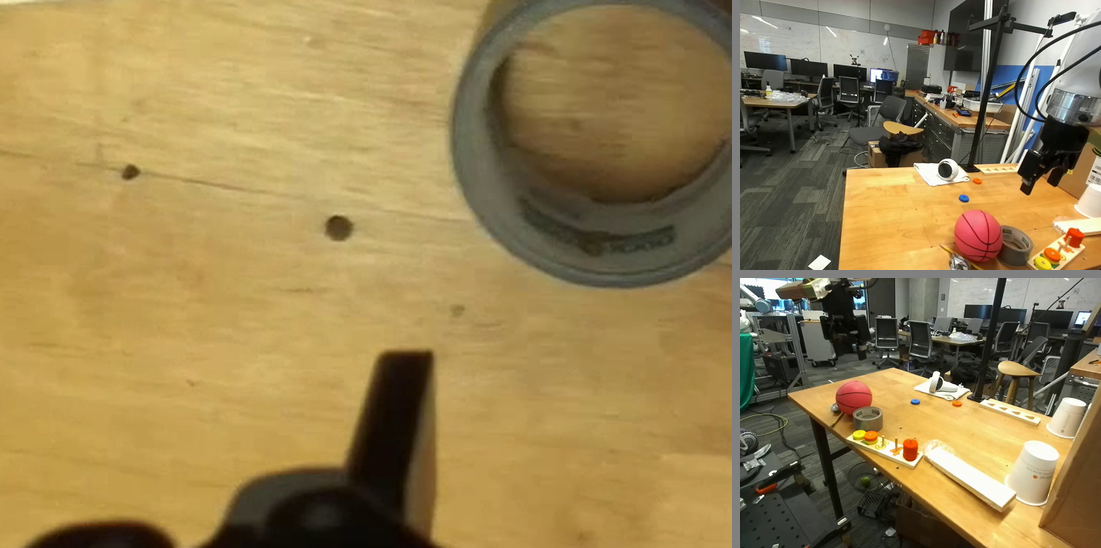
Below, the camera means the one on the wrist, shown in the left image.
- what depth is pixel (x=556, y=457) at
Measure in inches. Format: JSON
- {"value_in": 16.9}
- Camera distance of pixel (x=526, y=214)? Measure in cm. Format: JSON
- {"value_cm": 34.9}
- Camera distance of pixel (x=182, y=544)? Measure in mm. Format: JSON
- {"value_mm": 478}
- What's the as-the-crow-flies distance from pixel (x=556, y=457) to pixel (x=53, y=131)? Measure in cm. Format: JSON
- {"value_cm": 20.3}
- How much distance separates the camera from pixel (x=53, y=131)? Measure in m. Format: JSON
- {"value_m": 0.406}
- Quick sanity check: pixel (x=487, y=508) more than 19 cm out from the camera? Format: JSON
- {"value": true}
